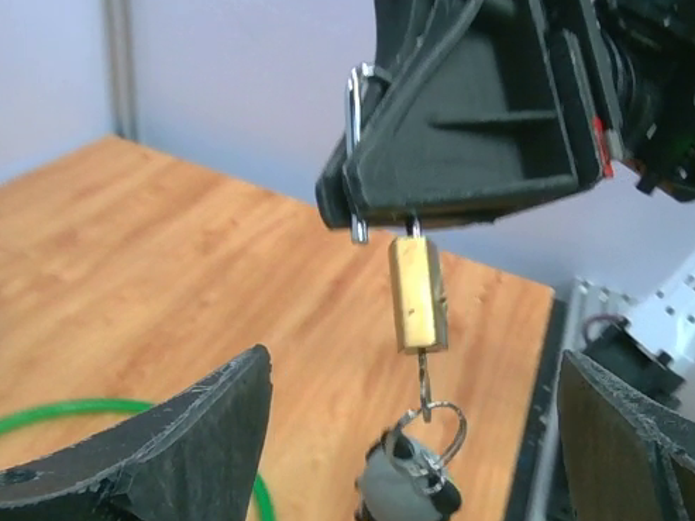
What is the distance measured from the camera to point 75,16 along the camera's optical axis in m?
0.86

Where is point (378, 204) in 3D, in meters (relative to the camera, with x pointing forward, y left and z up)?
(0.150, -0.008, 0.013)

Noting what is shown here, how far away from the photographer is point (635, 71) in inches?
9.99

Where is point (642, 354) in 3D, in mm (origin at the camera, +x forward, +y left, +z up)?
(486, -249, -79)

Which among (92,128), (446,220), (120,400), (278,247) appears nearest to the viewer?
(446,220)

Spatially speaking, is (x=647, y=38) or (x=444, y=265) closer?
(x=647, y=38)

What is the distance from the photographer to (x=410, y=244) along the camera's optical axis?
0.514ft

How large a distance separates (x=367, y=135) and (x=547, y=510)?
480 millimetres

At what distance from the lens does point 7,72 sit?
0.80m

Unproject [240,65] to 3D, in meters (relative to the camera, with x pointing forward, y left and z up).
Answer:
(0.882, 0.145, 0.270)

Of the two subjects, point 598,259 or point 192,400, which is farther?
point 598,259

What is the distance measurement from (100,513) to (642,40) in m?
0.27

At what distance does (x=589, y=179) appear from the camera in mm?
184

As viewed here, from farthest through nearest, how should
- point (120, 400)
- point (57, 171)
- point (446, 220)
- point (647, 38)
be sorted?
point (57, 171)
point (120, 400)
point (647, 38)
point (446, 220)

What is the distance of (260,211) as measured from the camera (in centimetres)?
86.3

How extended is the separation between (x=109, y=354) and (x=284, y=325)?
0.17 meters

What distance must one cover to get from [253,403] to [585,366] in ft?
0.23

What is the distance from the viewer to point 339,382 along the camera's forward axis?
620 millimetres

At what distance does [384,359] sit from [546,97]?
493mm

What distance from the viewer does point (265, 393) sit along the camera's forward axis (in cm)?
14.2

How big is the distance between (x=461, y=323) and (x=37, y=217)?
0.53 m

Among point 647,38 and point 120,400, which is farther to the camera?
point 120,400

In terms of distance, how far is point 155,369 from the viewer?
60.6 centimetres
